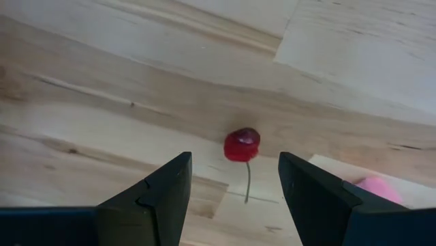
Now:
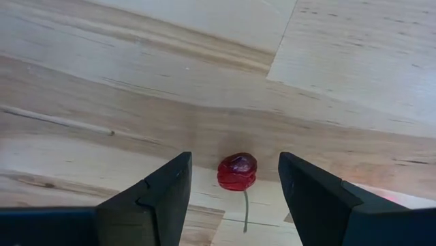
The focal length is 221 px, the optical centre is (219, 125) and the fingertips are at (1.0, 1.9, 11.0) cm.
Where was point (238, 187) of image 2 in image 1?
[242, 160]
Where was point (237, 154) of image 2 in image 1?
[243, 129]
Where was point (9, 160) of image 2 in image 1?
[40, 125]
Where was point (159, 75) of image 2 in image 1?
[177, 53]
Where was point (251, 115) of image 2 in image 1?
[257, 94]
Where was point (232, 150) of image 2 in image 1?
[238, 125]
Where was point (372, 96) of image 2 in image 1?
[371, 82]
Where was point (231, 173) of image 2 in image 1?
[237, 145]
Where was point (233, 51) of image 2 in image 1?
[244, 33]
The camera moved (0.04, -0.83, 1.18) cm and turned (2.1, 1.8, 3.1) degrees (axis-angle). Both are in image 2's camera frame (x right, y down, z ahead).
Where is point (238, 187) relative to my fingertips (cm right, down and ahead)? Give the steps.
In image 1: (242, 160)
Lens distortion: small
With the camera's turn undone = (242, 160) rotated by (-2.1, -1.8, -3.1) degrees = (237, 167)
Disparity in y = 167 − 187 = -20 px
Pixels from centre = 167 − 125 = 42 px
Depth = (focal length × move down − pixels from centre × move ahead) / disparity = (221 × (-0.83) − 42 × 1.18) / (-20) = (-183.43 − 49.56) / (-20) = -232.99 / (-20) = 11.6 cm
Right of the camera = (x − centre x) × depth / focal length = (238 − 219) × 11.6 / 221 = 1.0 cm
Down from the camera = (y − centre y) × depth / focal length = (187 − 125) × 11.6 / 221 = 3.3 cm
Offset = (right, down, depth) − fingertips = (1.0, 3.3, 11.6) − (1.0, 1.9, 11.0) = (0.0, 1.4, 0.6) cm
Between the fingers? maybe
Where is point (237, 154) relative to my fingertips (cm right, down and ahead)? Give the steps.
In image 1: (243, 129)
Lens distortion: small
With the camera's turn undone = (243, 129) rotated by (-2.1, -1.8, -3.1) degrees = (236, 136)
Disparity in y = 136 − 154 = -18 px
Pixels from centre = 136 − 125 = 11 px
Depth = (focal length × move down − pixels from centre × move ahead) / disparity = (221 × (-0.83) − 11 × 1.18) / (-18) = (-183.43 − 12.98) / (-18) = -196.41 / (-18) = 10.9 cm
Right of the camera = (x − centre x) × depth / focal length = (237 − 219) × 10.9 / 221 = 0.9 cm
Down from the camera = (y − centre y) × depth / focal length = (154 − 125) × 10.9 / 221 = 1.4 cm
Offset = (right, down, depth) − fingertips = (0.9, 1.4, 10.9) − (1.0, 1.9, 11.0) = (-0.1, -0.5, -0.1) cm
Between the fingers? yes
